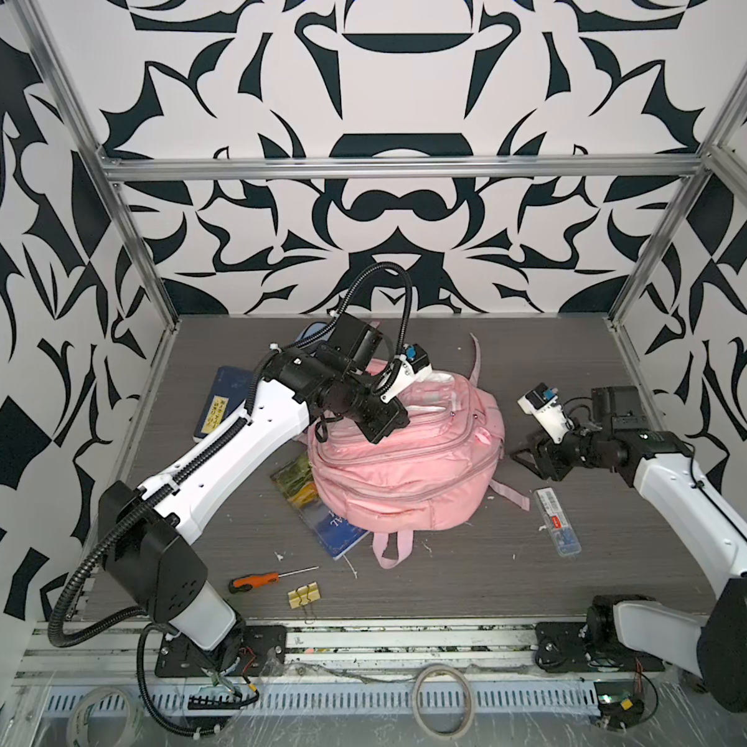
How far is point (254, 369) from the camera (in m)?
0.545
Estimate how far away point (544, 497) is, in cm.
91.0
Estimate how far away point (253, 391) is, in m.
0.522
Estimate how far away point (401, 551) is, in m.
0.744
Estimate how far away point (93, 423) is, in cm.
95.5
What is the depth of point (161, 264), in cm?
116.5
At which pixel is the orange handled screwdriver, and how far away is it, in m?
(239, 584), 0.798 m
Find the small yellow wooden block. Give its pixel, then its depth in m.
(299, 597), 0.788 m
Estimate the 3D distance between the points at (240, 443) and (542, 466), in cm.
49.9
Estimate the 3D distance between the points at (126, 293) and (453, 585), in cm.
93.8
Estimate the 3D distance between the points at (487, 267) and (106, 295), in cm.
87.7
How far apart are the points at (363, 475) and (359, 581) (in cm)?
21.2
